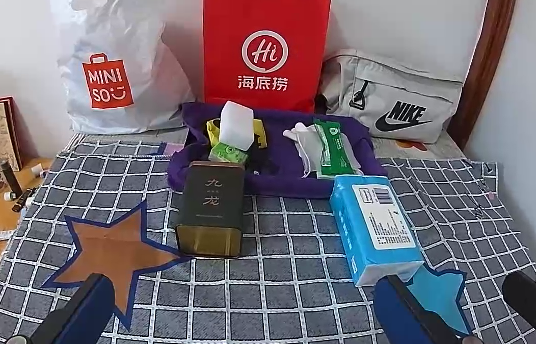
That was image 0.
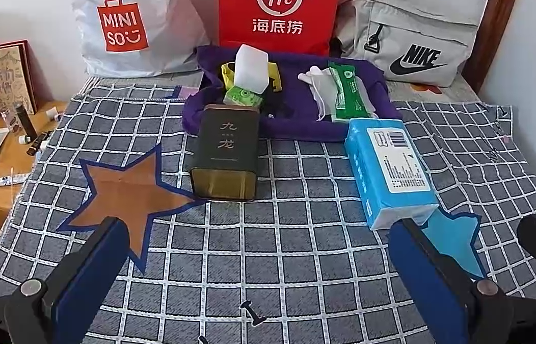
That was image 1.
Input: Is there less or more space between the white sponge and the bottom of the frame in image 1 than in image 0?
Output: More.
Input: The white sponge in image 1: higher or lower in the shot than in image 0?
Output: Higher.
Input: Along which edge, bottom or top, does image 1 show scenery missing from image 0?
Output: Bottom.
